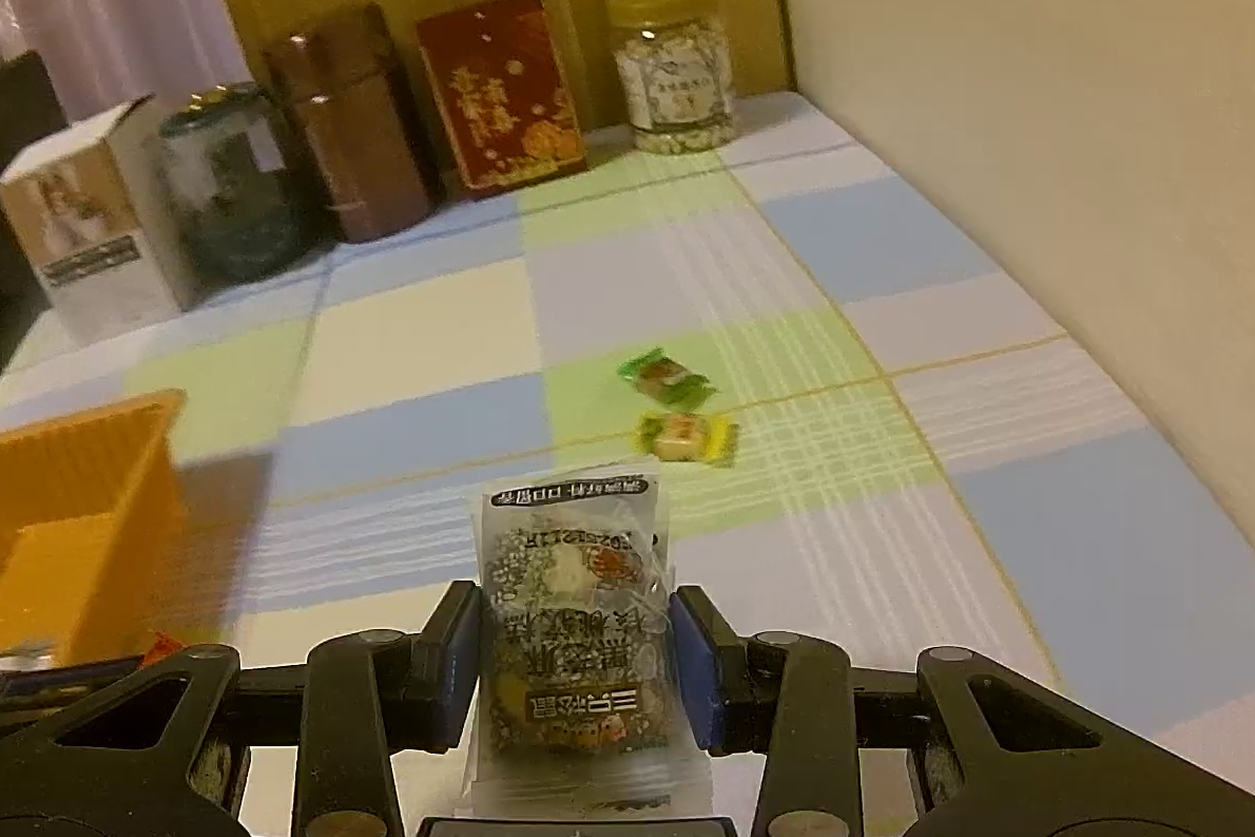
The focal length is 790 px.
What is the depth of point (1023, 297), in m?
0.409
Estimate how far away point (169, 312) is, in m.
0.648
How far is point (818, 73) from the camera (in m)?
0.659
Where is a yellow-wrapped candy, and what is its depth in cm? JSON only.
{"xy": [687, 436], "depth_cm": 37.7}
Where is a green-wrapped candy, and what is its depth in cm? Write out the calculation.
Pixel: (663, 373)
Endpoints: (631, 359), (703, 404)
Apparent size = √((703 - 631)² + (404 - 359)²) = 85 px
True size ≈ 4.5 cm
Depth = focal length · true size / apparent size = 790 · 4.5 / 85 = 41.8 cm
